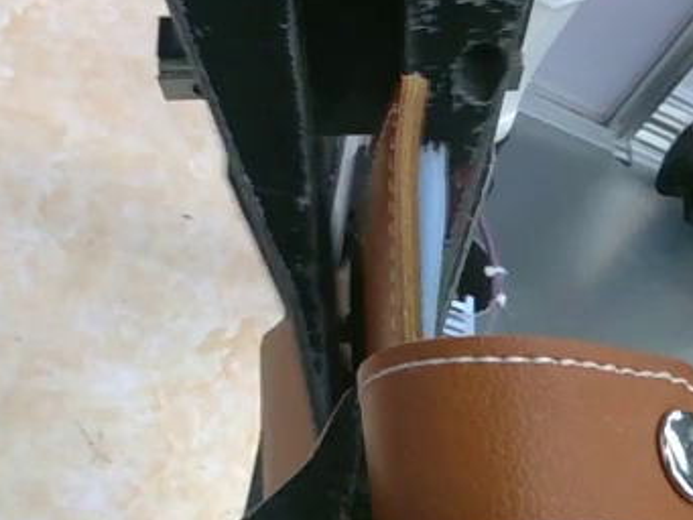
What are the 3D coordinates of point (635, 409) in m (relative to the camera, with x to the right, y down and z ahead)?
(0.028, 0.015, 0.084)

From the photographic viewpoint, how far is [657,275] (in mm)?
817

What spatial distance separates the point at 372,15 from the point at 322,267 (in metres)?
0.043

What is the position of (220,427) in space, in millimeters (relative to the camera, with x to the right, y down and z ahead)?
(-77, 105, 550)

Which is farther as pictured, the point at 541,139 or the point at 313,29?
the point at 541,139

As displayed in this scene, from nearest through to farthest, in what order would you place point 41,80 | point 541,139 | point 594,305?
point 41,80 < point 594,305 < point 541,139

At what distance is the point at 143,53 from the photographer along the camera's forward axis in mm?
736

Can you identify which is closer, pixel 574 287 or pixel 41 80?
pixel 41 80

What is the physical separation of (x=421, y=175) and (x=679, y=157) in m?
0.804

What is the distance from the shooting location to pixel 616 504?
0.262ft

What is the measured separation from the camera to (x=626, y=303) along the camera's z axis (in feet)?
2.533

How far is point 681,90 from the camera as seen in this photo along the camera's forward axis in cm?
99.9

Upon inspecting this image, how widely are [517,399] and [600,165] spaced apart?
0.859 metres

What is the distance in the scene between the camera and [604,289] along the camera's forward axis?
77.1 centimetres

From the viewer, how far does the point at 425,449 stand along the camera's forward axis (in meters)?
0.083

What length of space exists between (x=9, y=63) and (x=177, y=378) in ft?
0.934

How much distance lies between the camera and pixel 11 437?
1.625ft

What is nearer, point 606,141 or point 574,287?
point 574,287

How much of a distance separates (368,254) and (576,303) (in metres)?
0.635

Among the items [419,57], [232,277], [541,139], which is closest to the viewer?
[419,57]

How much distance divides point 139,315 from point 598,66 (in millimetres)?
558

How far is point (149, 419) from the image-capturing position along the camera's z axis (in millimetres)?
534

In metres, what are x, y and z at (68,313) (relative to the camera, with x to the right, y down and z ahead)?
(-0.173, 0.034, 0.559)
